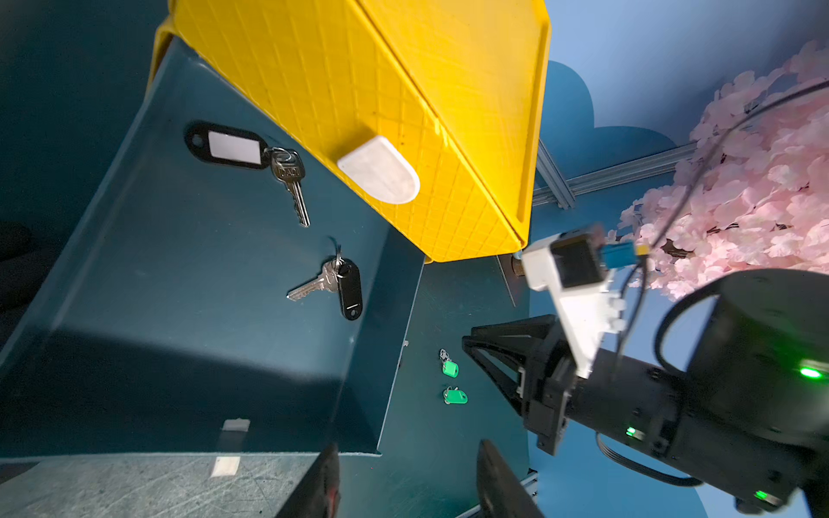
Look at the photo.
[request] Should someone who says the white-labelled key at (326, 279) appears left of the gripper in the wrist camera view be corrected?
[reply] No
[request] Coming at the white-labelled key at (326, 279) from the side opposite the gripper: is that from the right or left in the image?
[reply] Left
